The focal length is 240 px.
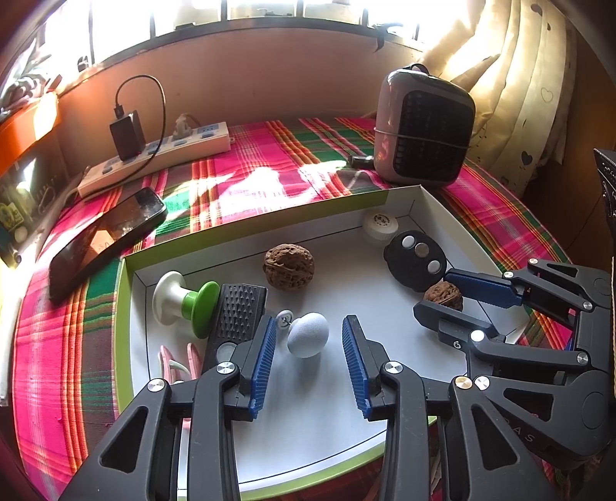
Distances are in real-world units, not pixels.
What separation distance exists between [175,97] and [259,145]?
0.753 ft

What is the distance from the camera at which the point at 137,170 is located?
248mm

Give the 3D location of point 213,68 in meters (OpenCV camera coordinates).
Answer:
(-0.174, -0.353, 0.301)

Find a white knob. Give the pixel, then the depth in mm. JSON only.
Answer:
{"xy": [308, 334], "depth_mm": 114}

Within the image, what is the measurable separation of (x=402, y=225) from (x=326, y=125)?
0.932ft

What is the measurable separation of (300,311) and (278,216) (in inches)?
2.50

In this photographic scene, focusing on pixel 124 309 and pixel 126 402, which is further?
pixel 124 309

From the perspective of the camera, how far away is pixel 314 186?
0.236m

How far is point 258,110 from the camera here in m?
0.391

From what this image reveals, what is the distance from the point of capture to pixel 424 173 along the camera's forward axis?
0.229 meters

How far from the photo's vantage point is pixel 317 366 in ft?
0.408

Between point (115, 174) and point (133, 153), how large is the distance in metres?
0.041

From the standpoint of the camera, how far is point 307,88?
1.258 ft

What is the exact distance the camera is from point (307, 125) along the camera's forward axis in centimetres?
37.1

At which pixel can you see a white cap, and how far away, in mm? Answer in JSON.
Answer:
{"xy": [380, 226], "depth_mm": 171}

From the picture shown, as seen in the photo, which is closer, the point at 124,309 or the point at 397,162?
the point at 124,309

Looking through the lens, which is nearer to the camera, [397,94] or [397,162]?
[397,94]

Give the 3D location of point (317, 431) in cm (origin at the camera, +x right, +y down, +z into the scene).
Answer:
(0.5, 8.8, 10.0)

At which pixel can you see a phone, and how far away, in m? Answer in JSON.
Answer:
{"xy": [108, 239], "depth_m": 0.166}

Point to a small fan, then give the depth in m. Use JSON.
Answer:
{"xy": [424, 131], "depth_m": 0.193}

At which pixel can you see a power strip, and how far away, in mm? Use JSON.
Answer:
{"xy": [168, 156], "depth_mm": 259}

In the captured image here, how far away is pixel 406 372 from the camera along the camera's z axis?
7.4cm
